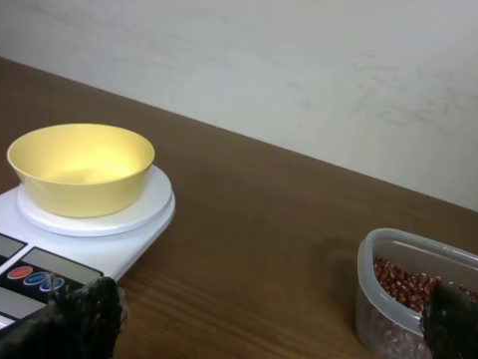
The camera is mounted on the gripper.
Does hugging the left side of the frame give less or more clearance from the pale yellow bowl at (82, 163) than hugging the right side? less
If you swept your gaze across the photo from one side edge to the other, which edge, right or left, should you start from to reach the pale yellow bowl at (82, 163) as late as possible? right
